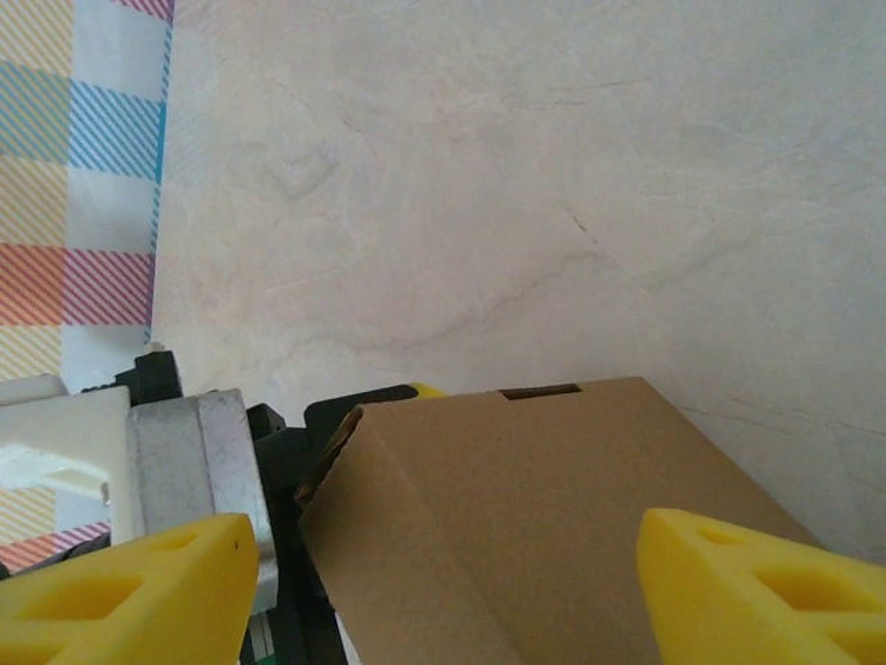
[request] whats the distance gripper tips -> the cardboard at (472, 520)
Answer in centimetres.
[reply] 1.7 cm from the fingertips.
